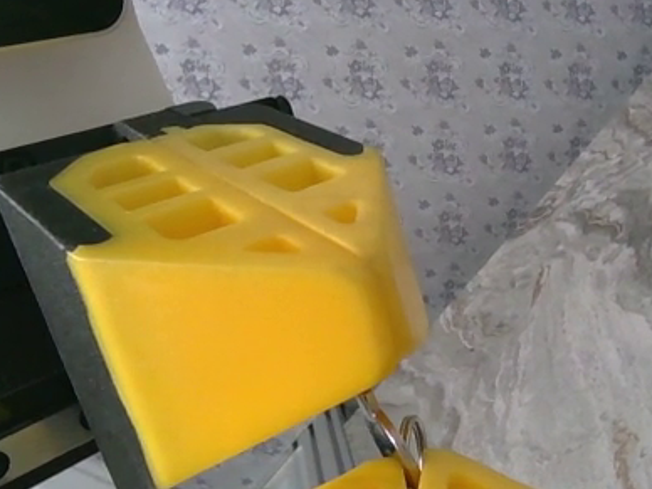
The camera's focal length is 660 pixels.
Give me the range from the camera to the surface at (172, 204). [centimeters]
9.5 centimeters
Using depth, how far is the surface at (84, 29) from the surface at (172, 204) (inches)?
2.4 inches
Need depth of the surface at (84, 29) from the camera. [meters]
0.136 meters
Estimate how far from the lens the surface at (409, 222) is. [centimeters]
77.0 centimeters
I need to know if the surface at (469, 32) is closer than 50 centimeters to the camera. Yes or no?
no
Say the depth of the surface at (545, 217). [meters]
0.680 meters
